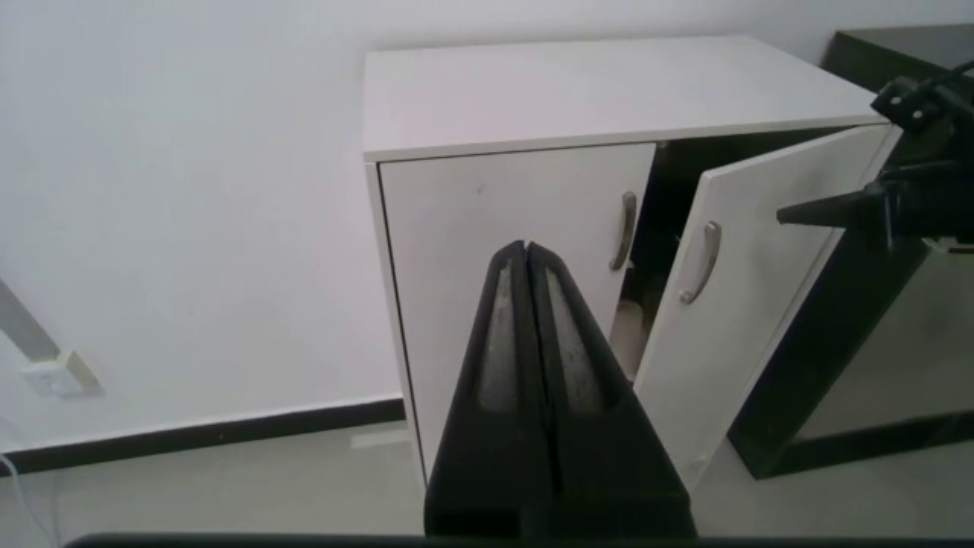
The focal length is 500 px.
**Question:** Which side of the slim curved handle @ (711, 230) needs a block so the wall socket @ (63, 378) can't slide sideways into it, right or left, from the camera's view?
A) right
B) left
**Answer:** B

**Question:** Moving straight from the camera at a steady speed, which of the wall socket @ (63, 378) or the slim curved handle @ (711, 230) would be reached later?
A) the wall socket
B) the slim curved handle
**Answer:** A

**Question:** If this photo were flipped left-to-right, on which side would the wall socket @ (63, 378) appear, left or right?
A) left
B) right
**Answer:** B

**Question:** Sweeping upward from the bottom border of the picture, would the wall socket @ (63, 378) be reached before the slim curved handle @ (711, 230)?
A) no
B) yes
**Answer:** B

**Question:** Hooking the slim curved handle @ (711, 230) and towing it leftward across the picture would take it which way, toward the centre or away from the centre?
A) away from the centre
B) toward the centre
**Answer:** B

